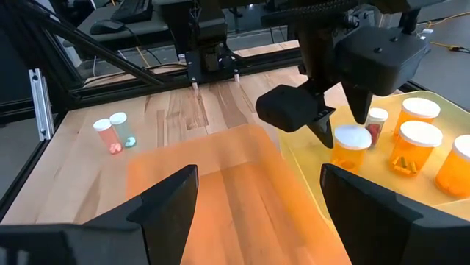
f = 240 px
Side of the gripper the smaller cap @ x=101, y=124 is on (as seen in the image): left
Given the location of the smaller cap @ x=101, y=124, the move that brings the white round cap @ x=420, y=132 there in camera terms is 0.447 m to the left, 0.013 m up and 0.095 m forward.
Horizontally, the gripper falls on this side of the large white cap @ x=420, y=107 in the photo: left
